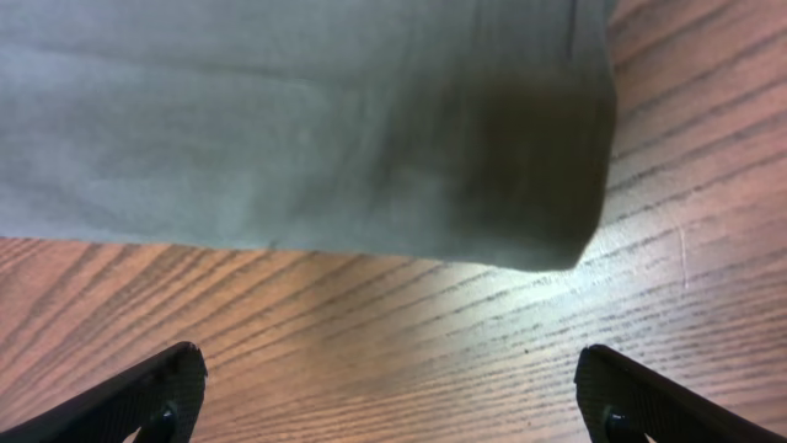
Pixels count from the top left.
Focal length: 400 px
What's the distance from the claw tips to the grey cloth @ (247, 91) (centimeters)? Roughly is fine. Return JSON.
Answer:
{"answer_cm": 9}
